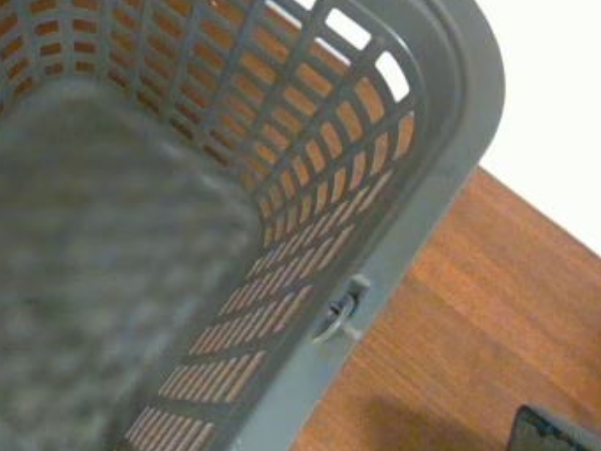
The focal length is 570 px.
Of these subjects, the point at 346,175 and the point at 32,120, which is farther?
the point at 32,120

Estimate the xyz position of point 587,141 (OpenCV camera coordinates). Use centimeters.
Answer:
(25.2, -7.4, 54.2)

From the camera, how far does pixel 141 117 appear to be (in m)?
0.482

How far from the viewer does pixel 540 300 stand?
0.588 metres

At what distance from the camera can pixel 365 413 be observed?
0.493 meters

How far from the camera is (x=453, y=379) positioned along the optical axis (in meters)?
0.530

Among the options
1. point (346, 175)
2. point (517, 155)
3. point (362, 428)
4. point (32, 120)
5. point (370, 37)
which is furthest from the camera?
point (517, 155)

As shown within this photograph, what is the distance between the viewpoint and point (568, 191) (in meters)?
0.597

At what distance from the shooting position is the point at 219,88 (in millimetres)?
409

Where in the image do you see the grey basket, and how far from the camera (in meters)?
[406, 185], 0.250 meters

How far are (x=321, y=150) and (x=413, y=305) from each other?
216 mm

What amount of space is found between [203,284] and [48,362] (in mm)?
131

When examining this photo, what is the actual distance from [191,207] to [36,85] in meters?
0.163

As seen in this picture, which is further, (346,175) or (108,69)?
(108,69)

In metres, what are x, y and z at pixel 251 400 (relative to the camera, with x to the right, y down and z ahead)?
(-0.018, 0.063, 0.205)

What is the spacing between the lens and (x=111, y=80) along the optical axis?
1.555 feet

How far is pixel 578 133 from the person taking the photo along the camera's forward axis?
1.775 feet

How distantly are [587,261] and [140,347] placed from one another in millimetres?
462
